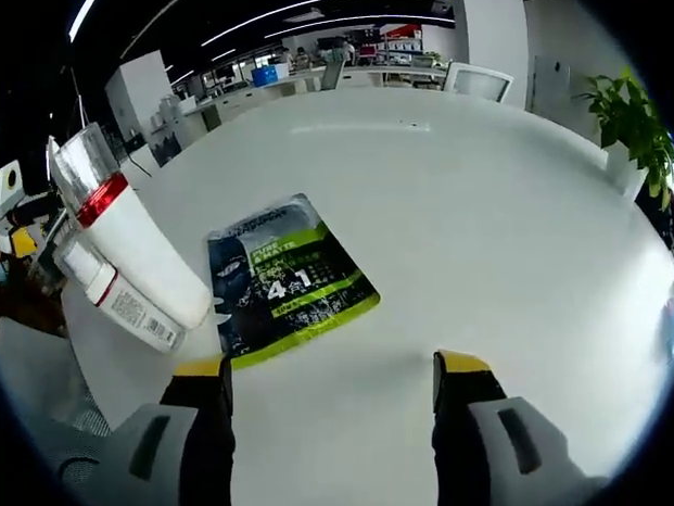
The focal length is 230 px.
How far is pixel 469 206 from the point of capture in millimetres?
204

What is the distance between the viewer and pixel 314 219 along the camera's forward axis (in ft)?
0.708

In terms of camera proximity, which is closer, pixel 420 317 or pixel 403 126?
pixel 420 317

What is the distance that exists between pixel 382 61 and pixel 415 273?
4.900 m

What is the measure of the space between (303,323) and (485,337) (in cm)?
12.4

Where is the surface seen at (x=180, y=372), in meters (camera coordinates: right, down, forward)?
(-0.069, 0.053, 0.074)

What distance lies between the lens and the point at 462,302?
140 mm

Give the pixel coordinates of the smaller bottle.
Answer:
(116, 296)

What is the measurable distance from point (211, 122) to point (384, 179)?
367.7cm

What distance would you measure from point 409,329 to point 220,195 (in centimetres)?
29.2

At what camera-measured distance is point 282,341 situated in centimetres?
14.0

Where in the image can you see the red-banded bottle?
(135, 250)

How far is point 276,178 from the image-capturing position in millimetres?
292

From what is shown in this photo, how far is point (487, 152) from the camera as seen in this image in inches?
11.27

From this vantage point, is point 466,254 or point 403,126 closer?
point 466,254

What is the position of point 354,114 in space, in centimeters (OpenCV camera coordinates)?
(4.2, -32.4, 46.5)

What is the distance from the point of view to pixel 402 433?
93 millimetres

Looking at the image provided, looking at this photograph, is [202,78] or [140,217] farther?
[202,78]

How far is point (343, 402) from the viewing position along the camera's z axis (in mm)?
111
